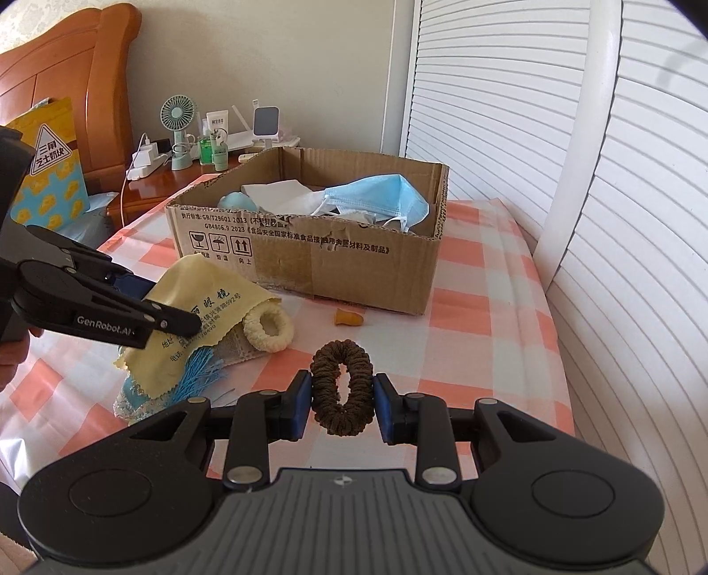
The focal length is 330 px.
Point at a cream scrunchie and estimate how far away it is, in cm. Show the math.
Location: (254, 332)
Edges: (252, 308), (284, 349)
Size in the image = sqrt((284 - 252)^2 + (349 - 308)^2) = 52 px
Actual size ≈ 3.8 cm
Depth = focal length * actual size / size in the image = 330 * 3.8 / 52 = 24.1 cm
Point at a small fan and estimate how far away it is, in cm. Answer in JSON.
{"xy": [178, 110], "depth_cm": 68.2}
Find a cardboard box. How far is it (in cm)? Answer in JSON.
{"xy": [325, 256], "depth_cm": 26.1}
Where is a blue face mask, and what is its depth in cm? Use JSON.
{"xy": [379, 196], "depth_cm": 37.0}
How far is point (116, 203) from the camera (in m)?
0.62
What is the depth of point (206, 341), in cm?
21.2
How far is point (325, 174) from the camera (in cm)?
46.5
